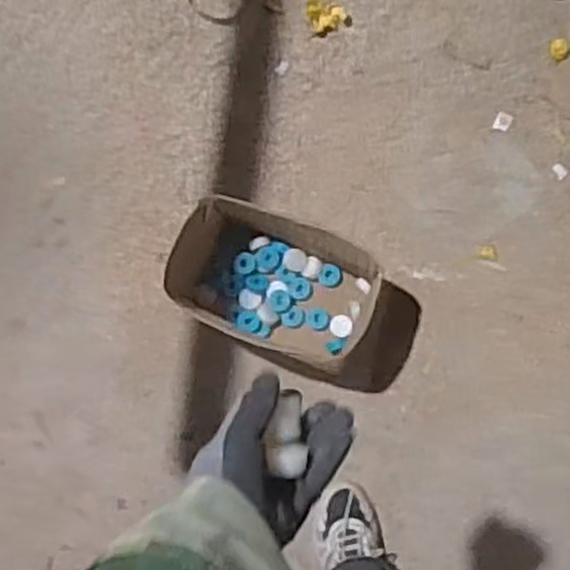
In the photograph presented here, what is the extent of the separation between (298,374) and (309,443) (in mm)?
686

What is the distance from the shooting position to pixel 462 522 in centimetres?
115.6

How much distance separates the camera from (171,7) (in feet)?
4.337

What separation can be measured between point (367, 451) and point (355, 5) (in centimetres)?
69.8

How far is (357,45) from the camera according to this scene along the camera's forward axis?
1276mm

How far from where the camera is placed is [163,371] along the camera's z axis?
1.247m

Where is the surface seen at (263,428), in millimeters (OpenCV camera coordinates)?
(-13, 91, 486)

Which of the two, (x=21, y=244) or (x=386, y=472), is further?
(x=21, y=244)

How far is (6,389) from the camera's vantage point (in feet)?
4.198

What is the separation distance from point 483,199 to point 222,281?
421 mm

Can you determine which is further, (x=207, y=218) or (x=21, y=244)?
(x=21, y=244)

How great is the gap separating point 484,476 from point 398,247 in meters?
0.377

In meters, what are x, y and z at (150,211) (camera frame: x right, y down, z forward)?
(-0.215, -0.114, 1.280)

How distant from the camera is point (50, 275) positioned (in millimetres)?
1294

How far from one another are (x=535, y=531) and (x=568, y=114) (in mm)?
640

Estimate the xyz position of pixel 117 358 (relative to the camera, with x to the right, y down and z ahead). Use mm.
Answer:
(-269, 120, 1265)

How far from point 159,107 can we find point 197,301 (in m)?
0.331

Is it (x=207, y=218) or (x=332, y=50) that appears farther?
(x=332, y=50)

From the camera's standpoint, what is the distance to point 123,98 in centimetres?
131.5

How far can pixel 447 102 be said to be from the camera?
125.6cm

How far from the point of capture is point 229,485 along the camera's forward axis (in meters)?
0.447
